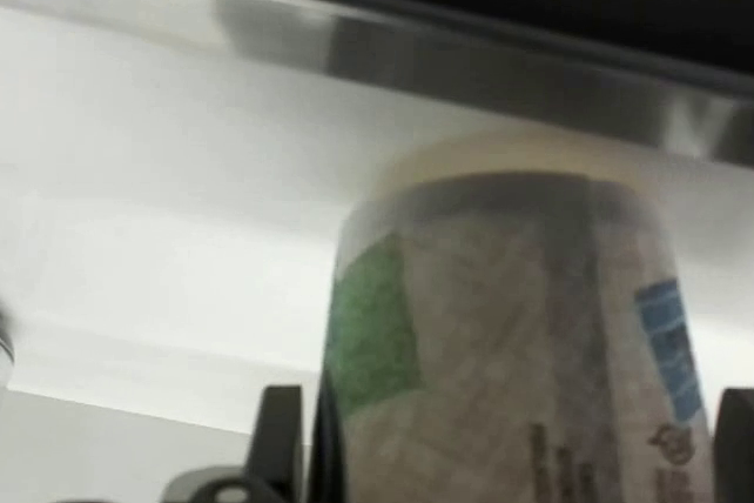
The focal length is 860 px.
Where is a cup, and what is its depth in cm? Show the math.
Position in the image: (504, 371)
Endpoints: (337, 453), (697, 379)
Size in pixels = sqrt((697 - 337)**2 + (453 - 379)**2) = 368 px
Physical size ~ 5.9 cm
Distance from the camera = focal length * physical size / size in pixels = 860 * 5.9 / 368 = 13.8 cm
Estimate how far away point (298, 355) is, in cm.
29.1
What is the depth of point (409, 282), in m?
0.143
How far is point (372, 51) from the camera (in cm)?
12.0
